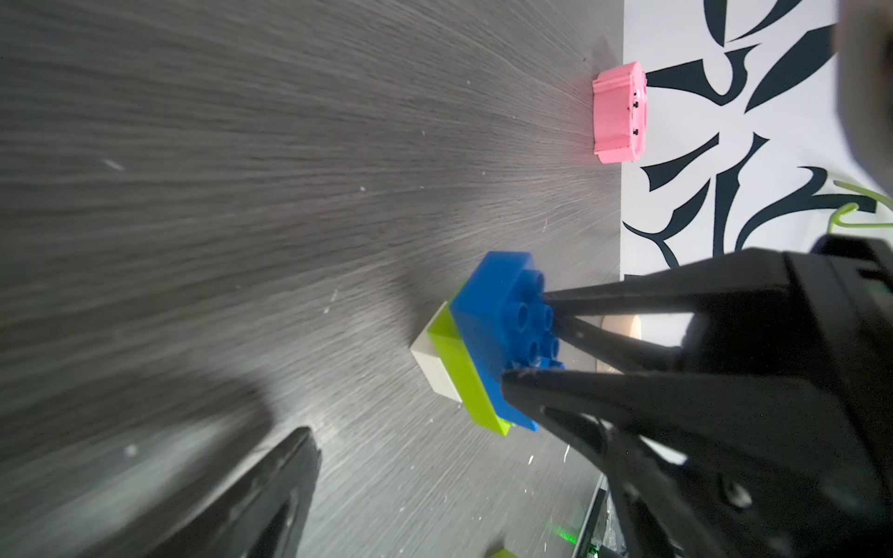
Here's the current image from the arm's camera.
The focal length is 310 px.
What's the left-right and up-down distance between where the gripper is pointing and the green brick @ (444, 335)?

Left 0.4 centimeters, up 1.1 centimeters

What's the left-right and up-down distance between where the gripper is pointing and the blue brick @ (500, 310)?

Right 1.4 centimeters, up 3.4 centimeters

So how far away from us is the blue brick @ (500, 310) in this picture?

9.6 centimeters

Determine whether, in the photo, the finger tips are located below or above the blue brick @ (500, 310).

Below

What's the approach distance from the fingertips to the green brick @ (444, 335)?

3.6 centimeters

